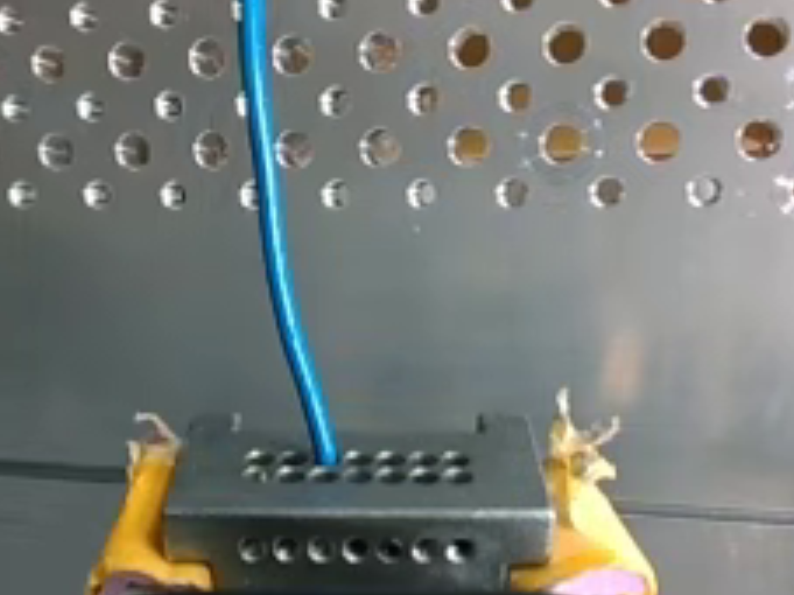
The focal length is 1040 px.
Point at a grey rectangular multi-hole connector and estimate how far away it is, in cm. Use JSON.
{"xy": [424, 516], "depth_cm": 11.1}
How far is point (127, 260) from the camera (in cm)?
25.6
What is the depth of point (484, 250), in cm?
23.5
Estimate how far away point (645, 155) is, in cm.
22.3
